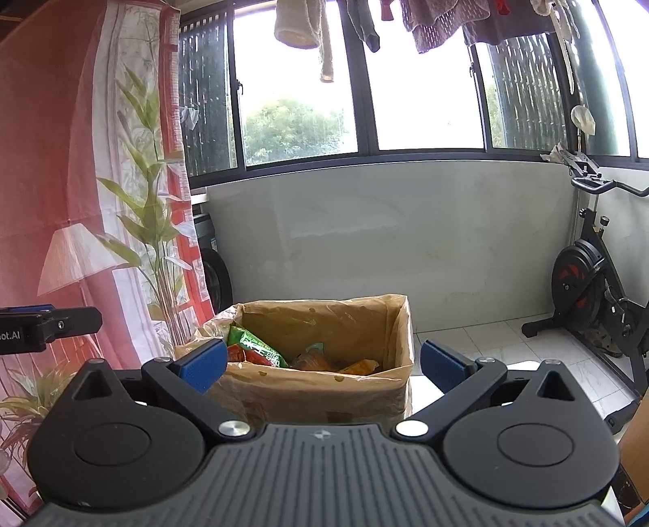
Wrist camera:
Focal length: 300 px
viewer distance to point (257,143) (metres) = 1.60
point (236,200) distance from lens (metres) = 1.57
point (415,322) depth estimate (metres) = 1.69
